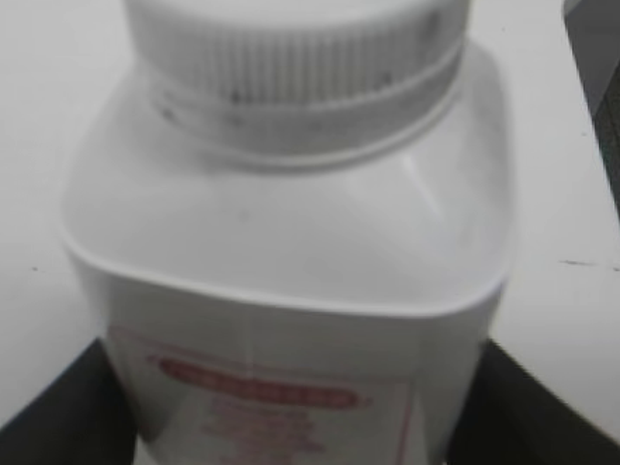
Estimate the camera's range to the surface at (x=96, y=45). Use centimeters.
24.1cm.

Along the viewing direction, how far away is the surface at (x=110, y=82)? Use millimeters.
Looks like 229mm.

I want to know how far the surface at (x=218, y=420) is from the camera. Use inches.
About 3.8in.

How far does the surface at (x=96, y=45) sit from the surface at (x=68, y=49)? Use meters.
About 0.010m apart.

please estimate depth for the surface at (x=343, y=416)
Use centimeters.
9.0cm, roughly.

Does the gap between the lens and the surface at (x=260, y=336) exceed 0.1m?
no

